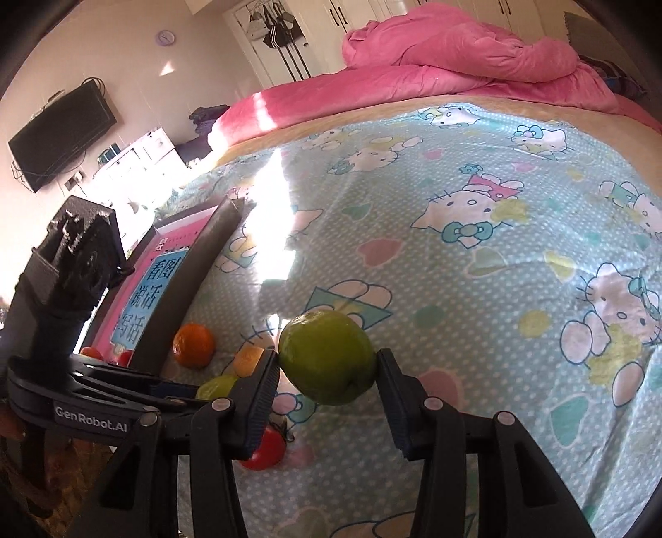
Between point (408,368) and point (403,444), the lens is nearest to point (403,444).
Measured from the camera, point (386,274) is 17.8 cm away.
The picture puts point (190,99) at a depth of 162.1 cm.
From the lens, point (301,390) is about 10.9 cm away.
